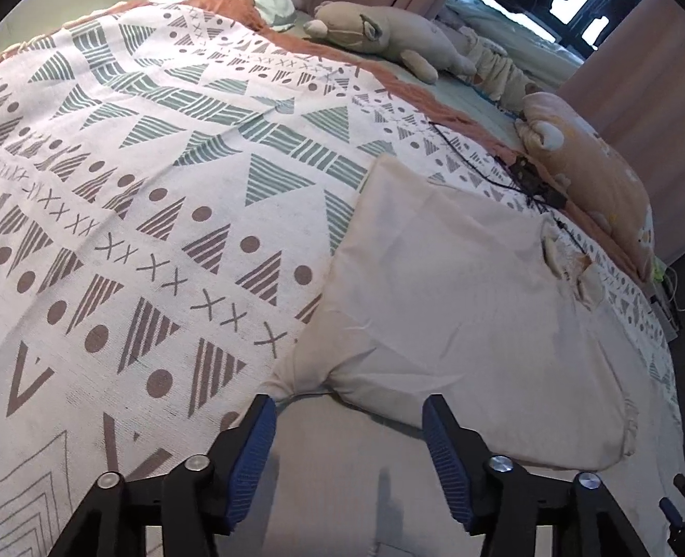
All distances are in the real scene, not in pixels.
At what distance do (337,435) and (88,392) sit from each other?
0.140m

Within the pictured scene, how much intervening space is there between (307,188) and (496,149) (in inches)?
22.18

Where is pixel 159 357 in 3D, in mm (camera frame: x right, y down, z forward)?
(-100, 40, 149)

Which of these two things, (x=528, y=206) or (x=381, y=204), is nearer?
(x=381, y=204)

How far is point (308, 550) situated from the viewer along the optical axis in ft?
0.371

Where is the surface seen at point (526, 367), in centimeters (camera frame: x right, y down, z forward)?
(17.4, 7.9, 25.6)

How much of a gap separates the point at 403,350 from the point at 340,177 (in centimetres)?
19.6

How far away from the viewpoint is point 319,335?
18.4cm

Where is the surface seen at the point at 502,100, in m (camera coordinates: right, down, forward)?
(0.678, -0.796, 1.109)

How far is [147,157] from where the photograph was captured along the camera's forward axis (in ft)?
0.790

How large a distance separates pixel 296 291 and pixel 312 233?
6.0cm

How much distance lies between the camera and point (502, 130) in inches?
33.63

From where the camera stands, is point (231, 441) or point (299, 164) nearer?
point (231, 441)

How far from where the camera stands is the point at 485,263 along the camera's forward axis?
0.317m

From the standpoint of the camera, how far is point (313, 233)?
261mm

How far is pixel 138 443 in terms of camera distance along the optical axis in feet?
0.387

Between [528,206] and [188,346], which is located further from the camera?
[528,206]

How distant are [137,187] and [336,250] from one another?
0.568ft

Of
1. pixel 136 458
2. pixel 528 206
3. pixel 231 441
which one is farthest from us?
pixel 528 206

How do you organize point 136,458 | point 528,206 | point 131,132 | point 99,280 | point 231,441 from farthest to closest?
point 528,206 → point 131,132 → point 99,280 → point 136,458 → point 231,441

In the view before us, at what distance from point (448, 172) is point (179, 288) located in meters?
0.409

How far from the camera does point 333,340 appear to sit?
0.600 feet

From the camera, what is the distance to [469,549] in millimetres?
138
